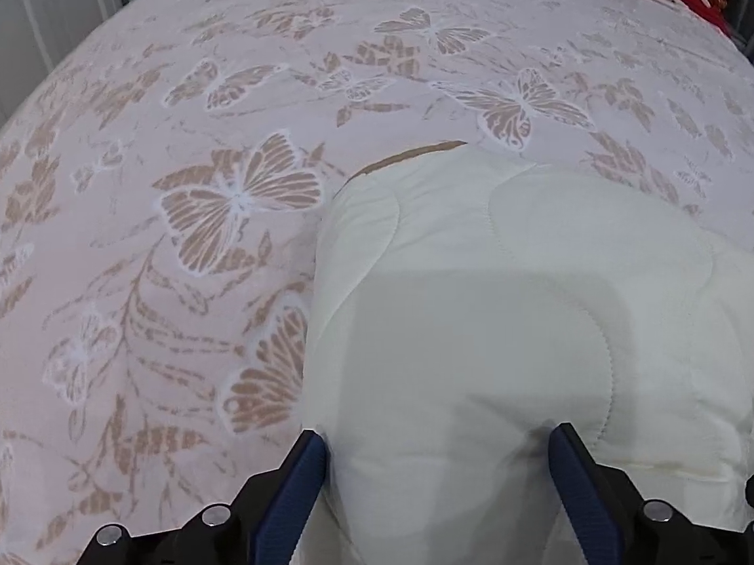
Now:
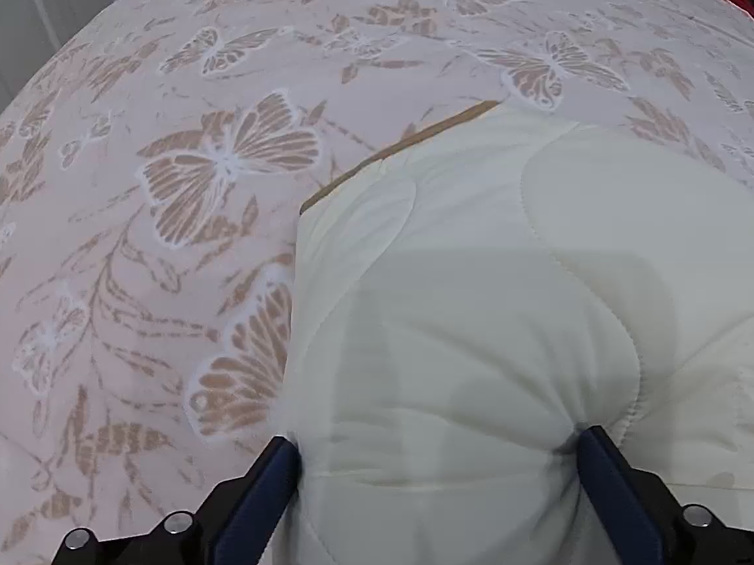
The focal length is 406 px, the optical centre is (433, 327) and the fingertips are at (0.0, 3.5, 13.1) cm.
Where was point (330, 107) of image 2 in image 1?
[328, 150]
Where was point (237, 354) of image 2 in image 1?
[262, 366]
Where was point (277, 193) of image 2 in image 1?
[288, 229]
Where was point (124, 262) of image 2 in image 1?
[151, 287]
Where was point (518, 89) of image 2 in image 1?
[492, 131]
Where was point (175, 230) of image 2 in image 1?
[197, 259]
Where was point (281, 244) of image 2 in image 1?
[294, 274]
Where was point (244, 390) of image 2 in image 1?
[269, 395]
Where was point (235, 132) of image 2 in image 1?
[244, 170]
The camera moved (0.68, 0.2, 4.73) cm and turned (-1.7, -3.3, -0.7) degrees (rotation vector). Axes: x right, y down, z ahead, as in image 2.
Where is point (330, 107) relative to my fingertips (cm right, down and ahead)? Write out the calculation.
Match in image 1: (328, 150)
Lens distortion: too large to triangulate
Estimated depth ≈ 24.6 cm
Right of the camera ≈ -7.1 cm
Down from the camera ≈ -15.3 cm
From the fingertips = (right, down, depth) - fingertips = (-7.1, -15.3, 24.6) - (0.0, 3.5, 13.1) = (-7.1, -18.8, 11.5) cm
Is that point where the fingertips would close? no
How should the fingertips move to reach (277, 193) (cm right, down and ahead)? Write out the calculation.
Match in image 1: (288, 229)
Lens distortion: too large to triangulate
Estimated depth ≈ 21.1 cm
Right of the camera ≈ -8.9 cm
Down from the camera ≈ -7.6 cm
From the fingertips = (right, down, depth) - fingertips = (-8.9, -7.6, 21.1) - (0.0, 3.5, 13.1) = (-8.9, -11.1, 8.0) cm
Is that point where the fingertips would close? no
